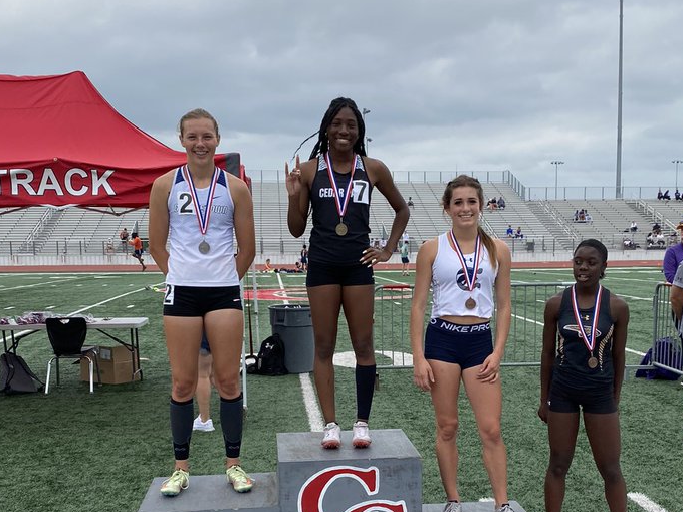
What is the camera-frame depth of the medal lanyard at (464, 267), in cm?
395.5
